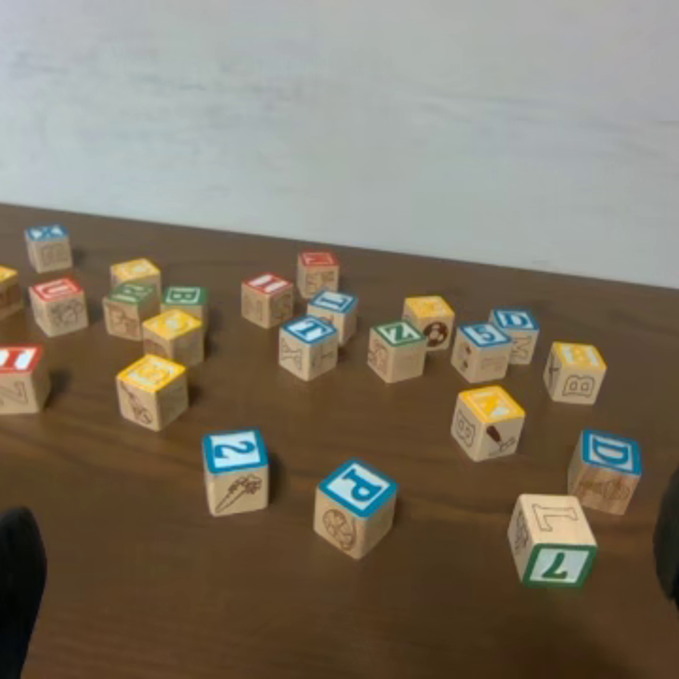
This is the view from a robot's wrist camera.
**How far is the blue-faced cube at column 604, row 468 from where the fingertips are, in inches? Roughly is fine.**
Something like 11in.

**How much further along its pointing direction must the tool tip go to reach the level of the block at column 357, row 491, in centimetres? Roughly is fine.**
16cm along the approach axis.

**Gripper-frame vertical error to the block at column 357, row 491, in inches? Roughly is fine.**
In gripper coordinates, the vertical correction needed to align with the block at column 357, row 491 is 5in down.

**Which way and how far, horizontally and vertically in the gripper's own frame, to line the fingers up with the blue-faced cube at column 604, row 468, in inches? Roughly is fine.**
It's 5in right and 5in down in the gripper's frame.

